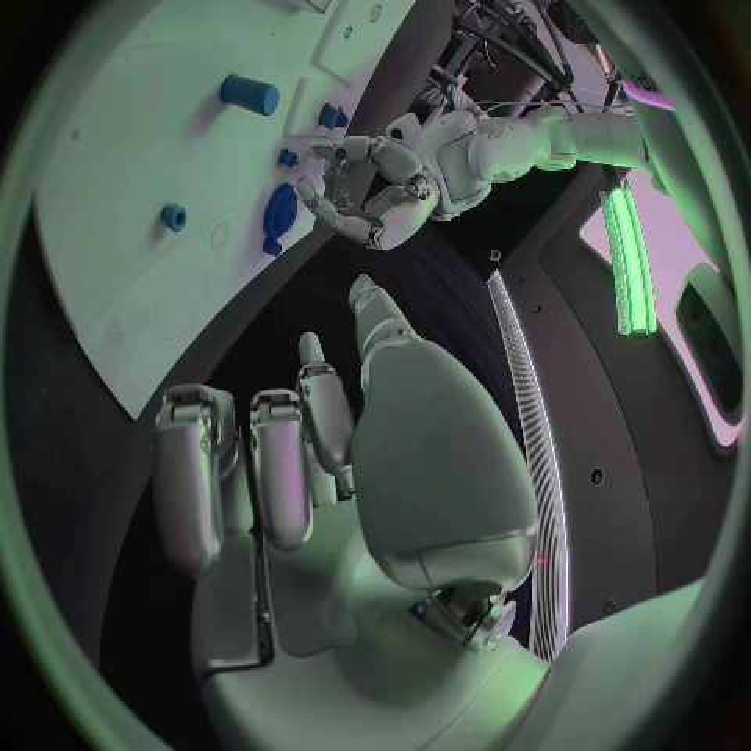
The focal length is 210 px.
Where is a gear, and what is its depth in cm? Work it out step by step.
Pixel: (282, 212)
Edge pixels: (269, 235), (292, 188)
Size in pixels = sqrt((292 - 269)**2 + (235 - 188)**2) = 52 px
Physical size ~ 5.5 cm
Depth = focal length * physical size / size in pixels = 210 * 5.5 / 52 = 22.2 cm
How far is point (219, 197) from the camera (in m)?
0.130
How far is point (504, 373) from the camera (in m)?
1.837
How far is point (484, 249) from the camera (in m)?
2.546
